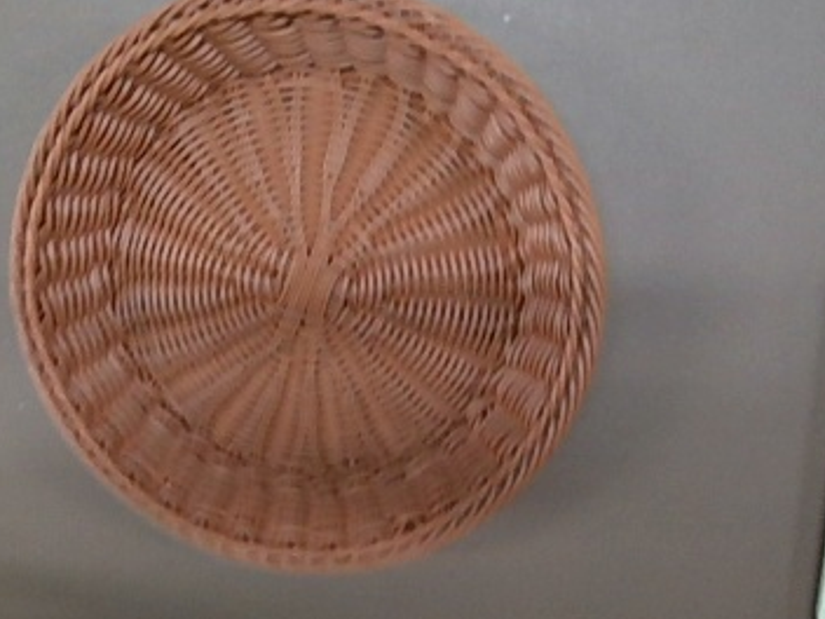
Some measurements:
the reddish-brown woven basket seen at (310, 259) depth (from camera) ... 47.9 centimeters
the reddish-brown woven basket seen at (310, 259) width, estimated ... 29.0 centimeters
